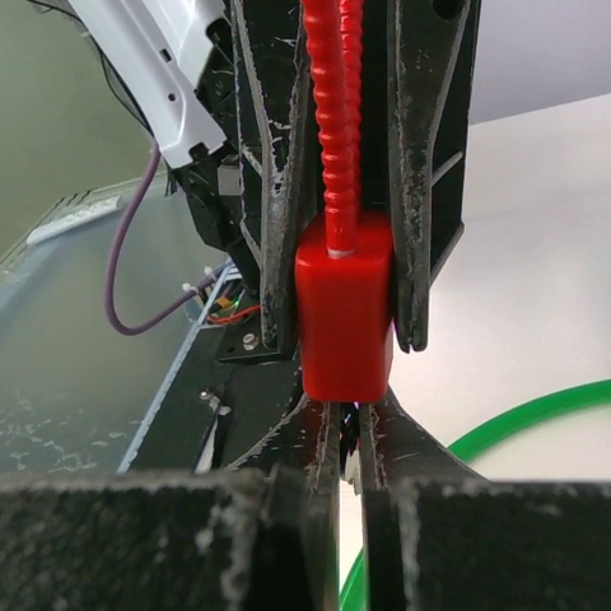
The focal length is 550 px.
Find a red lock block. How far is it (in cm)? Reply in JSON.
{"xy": [343, 285], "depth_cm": 9.7}
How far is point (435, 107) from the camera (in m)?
0.119
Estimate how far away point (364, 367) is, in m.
0.103
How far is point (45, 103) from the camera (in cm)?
119.0
